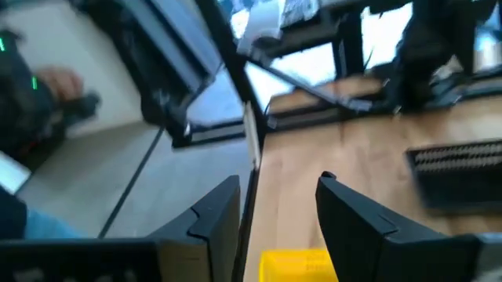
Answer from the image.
The lateral and vertical move bringing the gripper in line with the yellow basket seen at x=303, y=265 is 5.9 cm to the right and 24.2 cm down.
The range from the camera to the yellow basket seen at x=303, y=265 is 36.7 cm.
